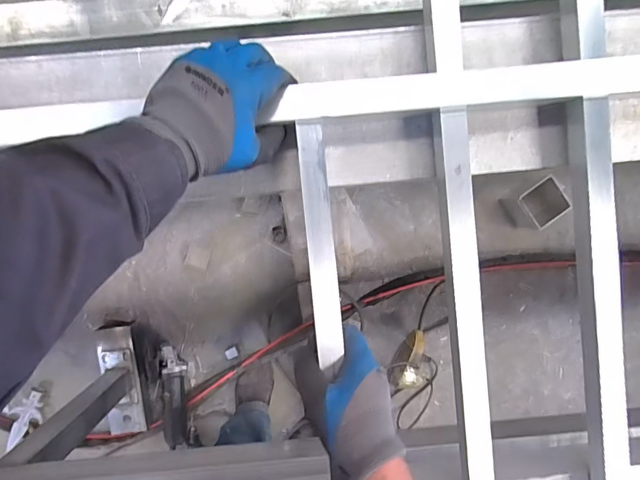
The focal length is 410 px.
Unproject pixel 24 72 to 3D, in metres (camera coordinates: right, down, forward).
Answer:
(-0.283, -0.160, 0.391)

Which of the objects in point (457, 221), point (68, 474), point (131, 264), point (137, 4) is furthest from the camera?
point (131, 264)

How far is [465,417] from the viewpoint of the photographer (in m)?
0.406

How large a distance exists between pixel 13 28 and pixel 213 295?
710 millimetres

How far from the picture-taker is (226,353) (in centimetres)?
109.2

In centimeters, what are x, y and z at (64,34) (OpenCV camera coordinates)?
(-36.0, -29.0, 57.5)

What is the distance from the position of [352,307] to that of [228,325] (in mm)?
343

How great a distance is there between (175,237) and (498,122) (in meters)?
0.849

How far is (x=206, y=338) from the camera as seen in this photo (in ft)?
3.623

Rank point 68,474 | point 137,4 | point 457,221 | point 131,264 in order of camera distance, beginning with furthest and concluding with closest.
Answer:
point 131,264
point 68,474
point 137,4
point 457,221

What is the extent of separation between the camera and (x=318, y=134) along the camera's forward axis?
380mm

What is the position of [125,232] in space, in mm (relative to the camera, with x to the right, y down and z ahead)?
(-133, -5, 280)

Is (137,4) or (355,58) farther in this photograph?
(137,4)

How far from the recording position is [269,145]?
0.373 meters

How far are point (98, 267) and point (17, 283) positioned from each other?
0.186 ft

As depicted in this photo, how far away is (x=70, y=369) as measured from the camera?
109.9 centimetres

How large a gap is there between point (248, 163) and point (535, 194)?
0.906 meters

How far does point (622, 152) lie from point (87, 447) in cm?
132.2

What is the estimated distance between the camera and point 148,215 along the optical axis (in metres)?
0.294

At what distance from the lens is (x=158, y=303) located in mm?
1074

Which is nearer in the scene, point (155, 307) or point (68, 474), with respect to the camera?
point (68, 474)

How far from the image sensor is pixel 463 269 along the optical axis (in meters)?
0.395

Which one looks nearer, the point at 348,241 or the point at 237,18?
the point at 237,18
